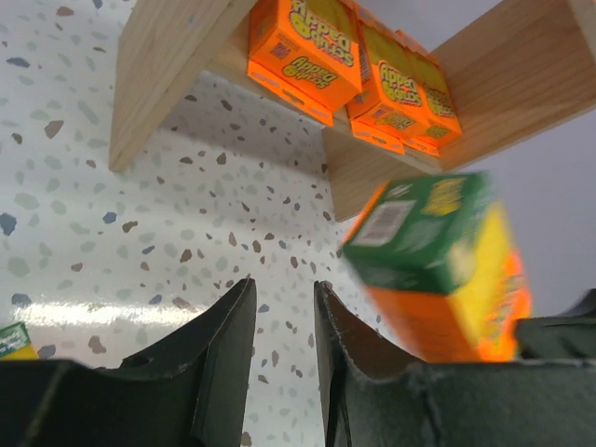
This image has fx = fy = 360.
Q1. Depth reading at point x=547, y=134?
A: 80.0 cm B: 53.2 cm
A1. A: 80.0 cm

Q2. Which is farther out, point x=306, y=127 or point x=119, y=21?
A: point x=306, y=127 B: point x=119, y=21
A2. A: point x=306, y=127

Q3. What is the Euclidean distance between point x=500, y=101 and point x=547, y=134?
A: 24.0 cm B: 43.4 cm C: 13.3 cm
A3. B: 43.4 cm

